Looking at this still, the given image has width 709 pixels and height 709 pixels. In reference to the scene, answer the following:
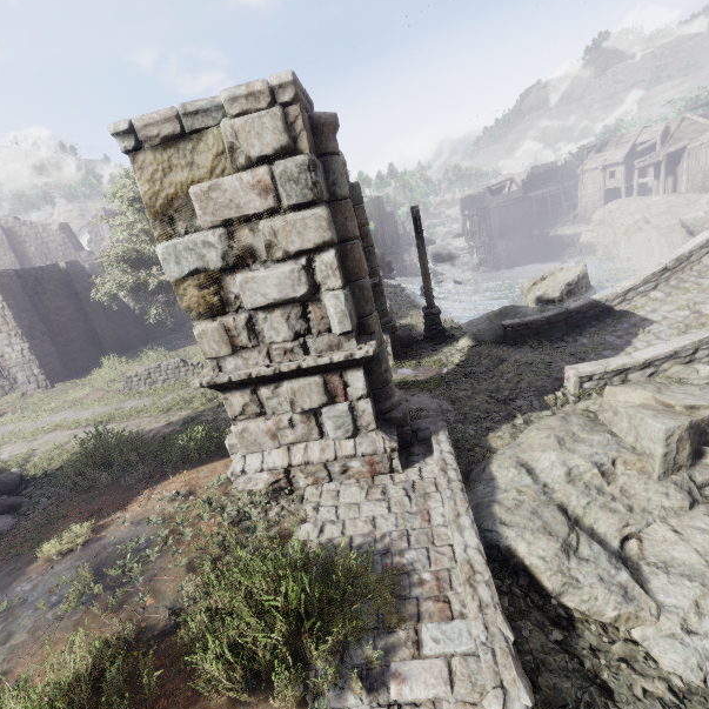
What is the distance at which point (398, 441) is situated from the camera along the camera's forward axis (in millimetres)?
6523

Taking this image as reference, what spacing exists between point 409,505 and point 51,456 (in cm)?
1003

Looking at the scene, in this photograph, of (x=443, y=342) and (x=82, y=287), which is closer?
(x=443, y=342)

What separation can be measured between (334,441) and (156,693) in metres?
3.71

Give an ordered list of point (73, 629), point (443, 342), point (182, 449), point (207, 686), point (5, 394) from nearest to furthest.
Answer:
point (207, 686)
point (73, 629)
point (182, 449)
point (443, 342)
point (5, 394)

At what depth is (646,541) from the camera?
17.1 ft

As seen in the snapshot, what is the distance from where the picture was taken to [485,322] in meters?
13.2

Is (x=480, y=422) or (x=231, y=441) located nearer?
(x=231, y=441)

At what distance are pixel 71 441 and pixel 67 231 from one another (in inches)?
1361

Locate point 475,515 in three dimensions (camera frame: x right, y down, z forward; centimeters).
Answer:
(178, 237, 558)

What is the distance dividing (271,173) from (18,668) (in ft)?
21.9

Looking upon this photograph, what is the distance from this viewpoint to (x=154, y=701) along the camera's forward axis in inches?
150

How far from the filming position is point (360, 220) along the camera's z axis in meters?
11.2

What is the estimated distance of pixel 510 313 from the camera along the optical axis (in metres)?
12.7

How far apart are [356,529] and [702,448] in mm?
5944

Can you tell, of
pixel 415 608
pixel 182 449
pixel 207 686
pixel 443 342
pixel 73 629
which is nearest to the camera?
pixel 207 686

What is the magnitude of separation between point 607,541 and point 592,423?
8.70 ft

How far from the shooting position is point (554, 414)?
7.94 meters

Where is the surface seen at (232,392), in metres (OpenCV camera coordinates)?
(-2.08, 0.63, 6.38)

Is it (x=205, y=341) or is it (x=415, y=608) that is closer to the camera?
(x=415, y=608)

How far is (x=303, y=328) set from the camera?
19.3 feet

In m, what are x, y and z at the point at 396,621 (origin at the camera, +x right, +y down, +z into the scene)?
(0.45, 2.86, 4.09)

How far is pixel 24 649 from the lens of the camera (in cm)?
456
